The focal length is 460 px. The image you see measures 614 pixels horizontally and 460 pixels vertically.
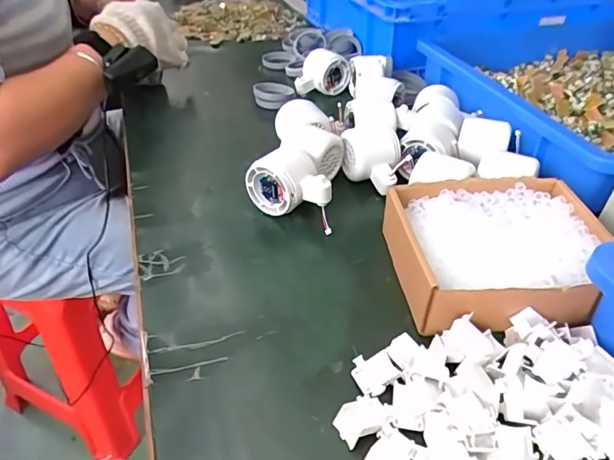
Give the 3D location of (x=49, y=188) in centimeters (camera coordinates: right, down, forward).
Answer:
(-36.9, -5.9, 66.3)

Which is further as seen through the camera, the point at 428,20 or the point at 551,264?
the point at 428,20

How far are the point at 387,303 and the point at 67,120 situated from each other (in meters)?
0.412

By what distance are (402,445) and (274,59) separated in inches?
26.88

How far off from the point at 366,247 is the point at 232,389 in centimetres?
18.6

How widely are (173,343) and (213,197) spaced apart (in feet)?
0.602

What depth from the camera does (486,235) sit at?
0.390m

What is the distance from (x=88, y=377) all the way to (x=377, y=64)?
74.2 cm

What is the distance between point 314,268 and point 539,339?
184 millimetres

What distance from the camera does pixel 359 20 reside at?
2.707ft

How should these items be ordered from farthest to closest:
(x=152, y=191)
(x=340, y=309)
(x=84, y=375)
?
(x=84, y=375)
(x=152, y=191)
(x=340, y=309)

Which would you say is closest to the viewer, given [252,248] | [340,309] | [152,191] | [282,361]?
[282,361]

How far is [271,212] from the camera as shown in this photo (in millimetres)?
471

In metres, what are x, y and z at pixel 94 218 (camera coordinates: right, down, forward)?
(-0.321, -0.017, 0.699)

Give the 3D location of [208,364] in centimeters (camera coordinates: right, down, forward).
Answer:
(-7.0, 9.6, 32.8)

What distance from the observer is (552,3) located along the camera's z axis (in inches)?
29.81

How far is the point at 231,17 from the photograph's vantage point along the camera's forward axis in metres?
0.936

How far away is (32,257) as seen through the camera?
2.115 feet

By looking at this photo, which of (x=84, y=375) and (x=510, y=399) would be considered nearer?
(x=510, y=399)

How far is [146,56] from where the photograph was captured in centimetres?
55.6

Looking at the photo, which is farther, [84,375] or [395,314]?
[84,375]

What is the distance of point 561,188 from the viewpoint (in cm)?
42.8

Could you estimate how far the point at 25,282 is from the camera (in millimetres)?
677
